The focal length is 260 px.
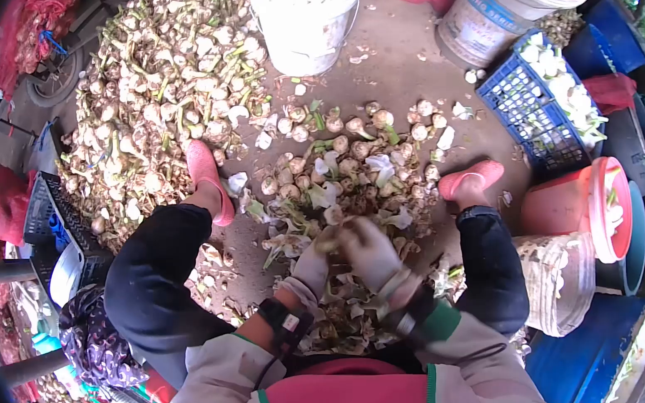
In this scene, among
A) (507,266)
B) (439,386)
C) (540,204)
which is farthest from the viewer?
(540,204)

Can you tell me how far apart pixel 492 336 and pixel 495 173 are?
1.742 ft

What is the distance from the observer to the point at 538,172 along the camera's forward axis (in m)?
0.702

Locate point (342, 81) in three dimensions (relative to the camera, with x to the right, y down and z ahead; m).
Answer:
(0.054, -0.369, 0.729)

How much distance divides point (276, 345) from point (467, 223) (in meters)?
0.492

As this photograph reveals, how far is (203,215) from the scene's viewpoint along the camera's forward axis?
0.482 meters

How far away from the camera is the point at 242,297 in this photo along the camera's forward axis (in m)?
0.634

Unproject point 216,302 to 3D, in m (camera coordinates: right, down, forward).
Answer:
(-0.292, 0.272, 0.619)

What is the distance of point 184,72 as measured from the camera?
605 millimetres

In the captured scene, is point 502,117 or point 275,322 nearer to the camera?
point 275,322

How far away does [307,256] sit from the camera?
389mm

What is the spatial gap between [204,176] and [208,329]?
0.395 metres

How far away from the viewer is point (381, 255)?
388 mm

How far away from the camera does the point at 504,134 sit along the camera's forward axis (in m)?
0.731

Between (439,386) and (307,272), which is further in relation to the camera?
(307,272)

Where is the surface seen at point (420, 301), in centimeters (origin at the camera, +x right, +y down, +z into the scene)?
(14.1, 14.9, 33.9)

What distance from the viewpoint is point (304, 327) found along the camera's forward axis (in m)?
0.316

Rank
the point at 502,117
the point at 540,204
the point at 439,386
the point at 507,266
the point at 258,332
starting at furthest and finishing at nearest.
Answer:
the point at 502,117 → the point at 540,204 → the point at 507,266 → the point at 258,332 → the point at 439,386

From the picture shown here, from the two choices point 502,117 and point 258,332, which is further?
point 502,117

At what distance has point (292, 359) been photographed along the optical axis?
0.348m

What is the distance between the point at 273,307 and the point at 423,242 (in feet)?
1.546

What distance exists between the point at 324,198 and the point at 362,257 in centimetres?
25.0

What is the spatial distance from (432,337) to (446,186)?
45.9 cm
